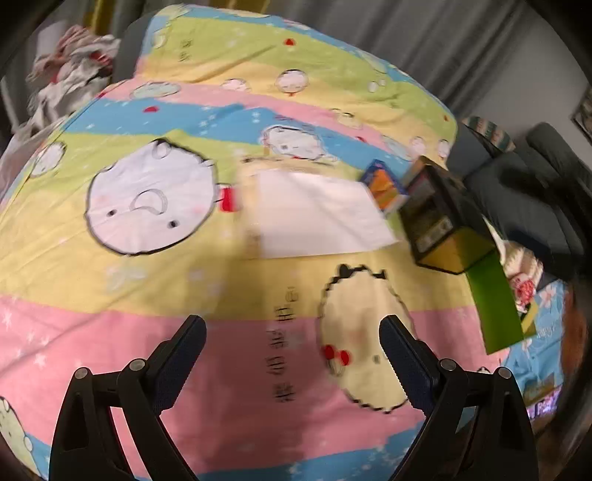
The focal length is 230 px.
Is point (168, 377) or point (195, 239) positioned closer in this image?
point (168, 377)

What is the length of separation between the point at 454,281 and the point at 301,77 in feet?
1.763

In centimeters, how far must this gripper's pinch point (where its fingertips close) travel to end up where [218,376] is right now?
7.3

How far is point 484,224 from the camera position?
0.251 metres

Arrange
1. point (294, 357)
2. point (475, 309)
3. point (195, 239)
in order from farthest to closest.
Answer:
point (475, 309)
point (195, 239)
point (294, 357)

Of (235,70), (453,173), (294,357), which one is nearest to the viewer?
(294,357)

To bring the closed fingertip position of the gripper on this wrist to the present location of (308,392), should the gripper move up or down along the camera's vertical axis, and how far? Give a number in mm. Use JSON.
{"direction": "down", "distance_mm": 68}

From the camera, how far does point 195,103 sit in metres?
0.306

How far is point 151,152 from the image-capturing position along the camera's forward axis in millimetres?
213

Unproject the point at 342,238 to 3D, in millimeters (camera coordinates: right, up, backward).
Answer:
(38, 11, -172)

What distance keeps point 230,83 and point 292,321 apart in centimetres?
51.7

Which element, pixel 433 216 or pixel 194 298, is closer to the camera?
pixel 194 298

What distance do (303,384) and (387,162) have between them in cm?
44.1

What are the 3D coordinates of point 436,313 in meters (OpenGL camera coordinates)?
(0.183, -0.077, -0.243)

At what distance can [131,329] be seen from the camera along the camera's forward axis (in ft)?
0.422

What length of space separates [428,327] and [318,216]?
190 mm

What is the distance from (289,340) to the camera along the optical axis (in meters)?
0.169

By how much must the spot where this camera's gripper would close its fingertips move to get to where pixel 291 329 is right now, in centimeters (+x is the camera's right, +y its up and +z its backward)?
(-0.1, -2.6, -4.5)

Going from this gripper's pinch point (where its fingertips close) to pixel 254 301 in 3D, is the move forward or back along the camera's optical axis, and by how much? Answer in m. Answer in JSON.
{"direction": "forward", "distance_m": 0.048}

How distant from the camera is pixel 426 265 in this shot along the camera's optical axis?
27.9 centimetres

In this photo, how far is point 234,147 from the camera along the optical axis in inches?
10.82

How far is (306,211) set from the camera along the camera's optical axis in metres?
0.166

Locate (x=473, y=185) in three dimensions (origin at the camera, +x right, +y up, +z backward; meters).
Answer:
(0.754, 0.285, -0.708)

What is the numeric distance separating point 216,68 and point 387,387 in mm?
629

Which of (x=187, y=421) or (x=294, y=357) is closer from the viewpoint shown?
(x=187, y=421)

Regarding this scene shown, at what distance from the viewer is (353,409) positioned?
14.3cm

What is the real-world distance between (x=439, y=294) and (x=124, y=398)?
335 millimetres
